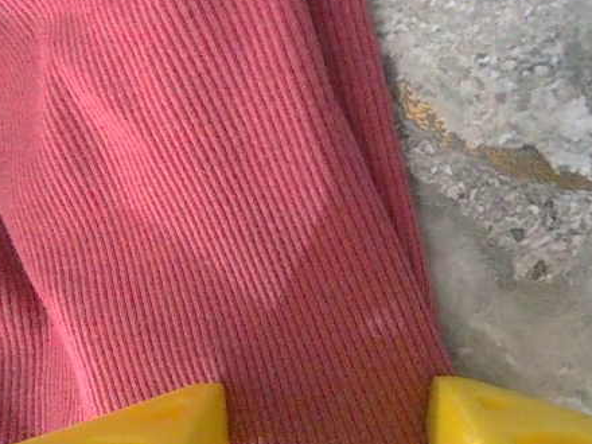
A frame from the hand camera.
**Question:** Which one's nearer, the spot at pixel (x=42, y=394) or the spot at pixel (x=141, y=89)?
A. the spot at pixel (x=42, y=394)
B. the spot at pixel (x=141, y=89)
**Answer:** B

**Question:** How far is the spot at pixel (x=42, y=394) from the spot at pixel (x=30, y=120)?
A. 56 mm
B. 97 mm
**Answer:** A

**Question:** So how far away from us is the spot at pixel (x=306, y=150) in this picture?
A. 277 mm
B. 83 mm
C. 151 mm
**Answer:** B

